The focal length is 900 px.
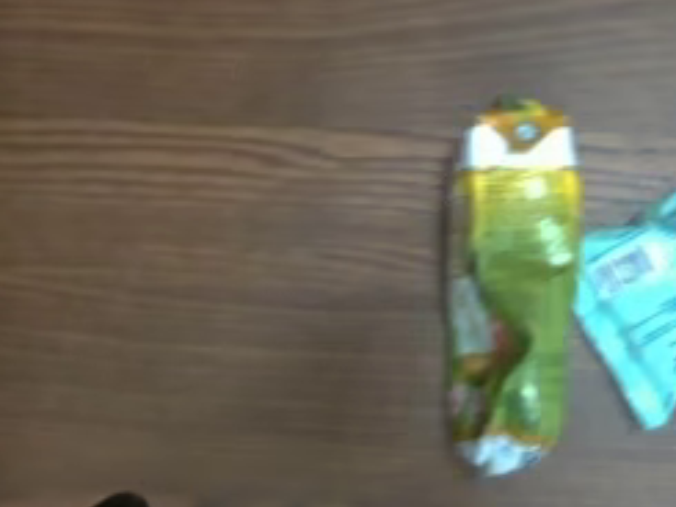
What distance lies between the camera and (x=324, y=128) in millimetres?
404

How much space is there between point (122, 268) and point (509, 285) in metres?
0.175

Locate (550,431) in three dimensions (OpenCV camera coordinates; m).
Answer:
(0.079, 0.066, 0.325)

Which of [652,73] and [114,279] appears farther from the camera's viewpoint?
[114,279]

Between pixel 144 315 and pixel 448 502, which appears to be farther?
pixel 144 315

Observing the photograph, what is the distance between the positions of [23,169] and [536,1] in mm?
239

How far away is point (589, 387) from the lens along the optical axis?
0.379 metres

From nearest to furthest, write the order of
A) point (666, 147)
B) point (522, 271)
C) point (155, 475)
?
point (522, 271) < point (666, 147) < point (155, 475)

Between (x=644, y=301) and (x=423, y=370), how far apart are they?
0.099m

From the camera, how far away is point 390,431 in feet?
1.282

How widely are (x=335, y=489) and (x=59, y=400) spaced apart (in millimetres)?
125

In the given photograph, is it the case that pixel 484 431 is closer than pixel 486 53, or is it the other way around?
pixel 484 431

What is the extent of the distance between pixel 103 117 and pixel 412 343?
17.0cm

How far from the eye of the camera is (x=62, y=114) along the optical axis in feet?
1.388

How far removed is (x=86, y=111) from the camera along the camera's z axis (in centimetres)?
42.1

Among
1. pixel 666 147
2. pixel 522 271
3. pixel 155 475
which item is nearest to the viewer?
pixel 522 271

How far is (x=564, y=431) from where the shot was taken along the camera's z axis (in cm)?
37.9

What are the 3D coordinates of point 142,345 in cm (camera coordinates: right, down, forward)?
(-8.2, 4.0, 41.0)

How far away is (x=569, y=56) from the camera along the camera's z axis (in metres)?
0.389

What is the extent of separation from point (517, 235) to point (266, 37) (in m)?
0.154

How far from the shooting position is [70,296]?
16.39 inches

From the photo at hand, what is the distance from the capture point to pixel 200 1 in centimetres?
41.8

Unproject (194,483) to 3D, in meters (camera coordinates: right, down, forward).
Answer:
(-0.059, 0.098, 0.402)
